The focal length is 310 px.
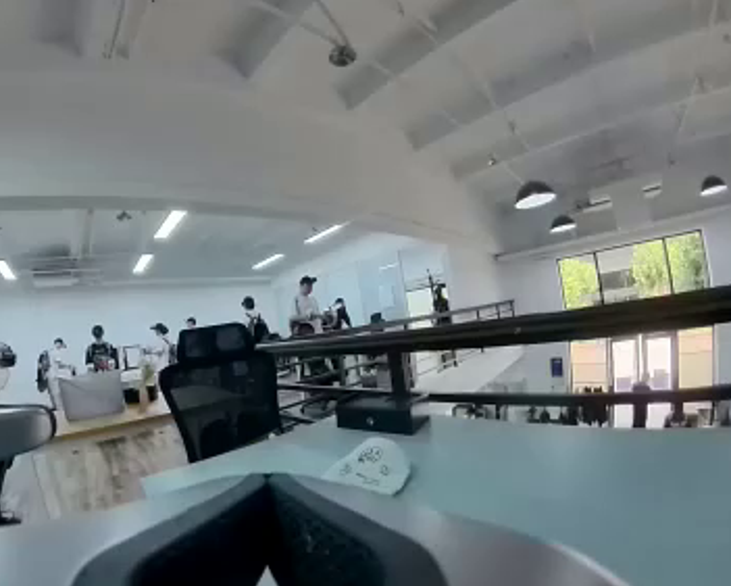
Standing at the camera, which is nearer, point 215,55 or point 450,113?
point 215,55

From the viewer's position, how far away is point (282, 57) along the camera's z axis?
265.6 centimetres

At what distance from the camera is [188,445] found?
1018 millimetres

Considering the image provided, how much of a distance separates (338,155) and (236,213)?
5.273ft

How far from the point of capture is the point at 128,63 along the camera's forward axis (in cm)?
184.9

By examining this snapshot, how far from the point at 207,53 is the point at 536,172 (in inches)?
206.09

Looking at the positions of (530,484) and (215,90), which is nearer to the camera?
(530,484)

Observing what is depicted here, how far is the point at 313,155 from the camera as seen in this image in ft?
10.885

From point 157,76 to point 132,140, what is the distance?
2.532 ft

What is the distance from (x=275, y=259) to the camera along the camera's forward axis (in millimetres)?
5285

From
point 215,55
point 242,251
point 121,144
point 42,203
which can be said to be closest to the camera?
point 42,203

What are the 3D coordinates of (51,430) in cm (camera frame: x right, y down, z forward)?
(-16.9, 7.7, 10.7)

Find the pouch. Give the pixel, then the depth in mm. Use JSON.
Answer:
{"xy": [377, 468], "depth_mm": 563}

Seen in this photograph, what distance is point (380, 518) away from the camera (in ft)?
0.228

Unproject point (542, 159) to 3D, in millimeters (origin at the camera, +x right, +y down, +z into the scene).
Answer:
(2945, -2135, 4984)

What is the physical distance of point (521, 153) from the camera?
473.1 centimetres

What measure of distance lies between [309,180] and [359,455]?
305.7 centimetres

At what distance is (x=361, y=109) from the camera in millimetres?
3877
